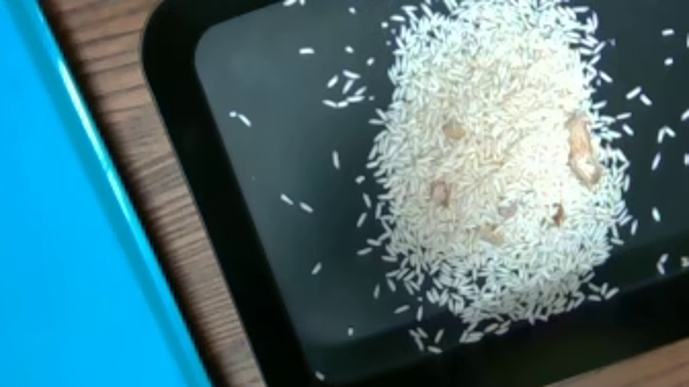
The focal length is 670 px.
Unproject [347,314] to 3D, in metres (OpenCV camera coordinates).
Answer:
(0.002, 0.054, 0.294)

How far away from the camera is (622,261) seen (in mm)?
289

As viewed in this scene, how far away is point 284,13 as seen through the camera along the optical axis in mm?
275

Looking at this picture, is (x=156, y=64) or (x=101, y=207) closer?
(x=156, y=64)

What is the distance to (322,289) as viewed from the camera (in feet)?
0.96

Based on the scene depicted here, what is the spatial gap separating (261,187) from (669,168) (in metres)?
0.18

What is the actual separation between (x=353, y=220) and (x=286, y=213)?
0.03 meters

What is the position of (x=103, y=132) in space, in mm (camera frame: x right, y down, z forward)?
(-101, -25, 283)

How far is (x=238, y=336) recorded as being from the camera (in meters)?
0.30

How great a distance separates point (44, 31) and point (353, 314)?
0.17 meters

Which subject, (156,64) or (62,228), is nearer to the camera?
(156,64)

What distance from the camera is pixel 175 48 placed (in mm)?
269

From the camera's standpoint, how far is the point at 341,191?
0.934 ft

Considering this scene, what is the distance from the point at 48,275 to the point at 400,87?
0.566 ft

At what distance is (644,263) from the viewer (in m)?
0.29

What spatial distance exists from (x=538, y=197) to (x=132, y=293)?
18.1cm

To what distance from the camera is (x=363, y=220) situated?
0.29 m

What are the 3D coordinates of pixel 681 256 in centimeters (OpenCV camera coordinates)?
(15.0, 2.8, 28.9)

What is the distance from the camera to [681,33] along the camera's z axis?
27.5 cm

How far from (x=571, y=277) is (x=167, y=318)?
179 millimetres

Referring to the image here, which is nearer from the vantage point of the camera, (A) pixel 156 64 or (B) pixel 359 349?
(A) pixel 156 64
